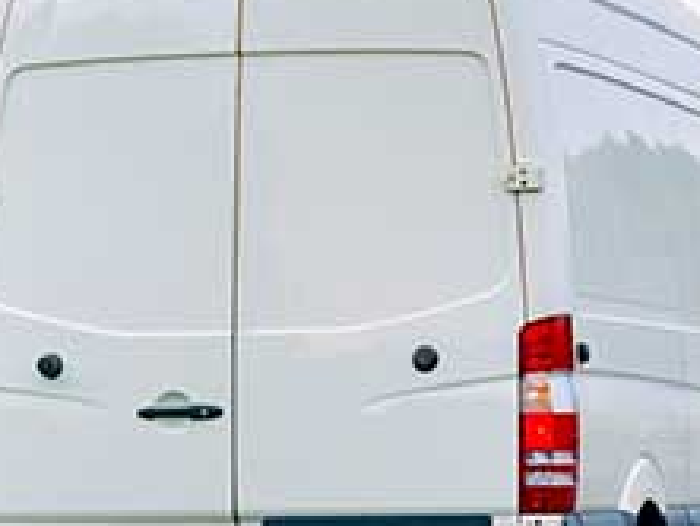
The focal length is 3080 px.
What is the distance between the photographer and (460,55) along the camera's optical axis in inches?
338

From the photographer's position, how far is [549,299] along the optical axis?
834 cm

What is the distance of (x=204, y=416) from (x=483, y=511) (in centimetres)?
83

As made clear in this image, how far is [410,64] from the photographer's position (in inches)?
338

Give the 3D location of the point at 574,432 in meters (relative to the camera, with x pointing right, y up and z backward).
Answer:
(0.61, -0.46, -8.37)

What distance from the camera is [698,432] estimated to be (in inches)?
385

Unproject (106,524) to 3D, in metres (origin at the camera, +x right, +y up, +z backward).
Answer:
(-0.68, -0.73, -8.61)

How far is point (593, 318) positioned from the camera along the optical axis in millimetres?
8637

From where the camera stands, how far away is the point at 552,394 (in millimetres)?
8327

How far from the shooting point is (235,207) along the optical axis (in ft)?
28.3

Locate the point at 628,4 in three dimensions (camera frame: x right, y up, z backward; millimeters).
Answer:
(880, 816, -9723)

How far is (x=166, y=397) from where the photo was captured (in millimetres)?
8600

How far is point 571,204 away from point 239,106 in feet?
3.19

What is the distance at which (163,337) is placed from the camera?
28.3 ft
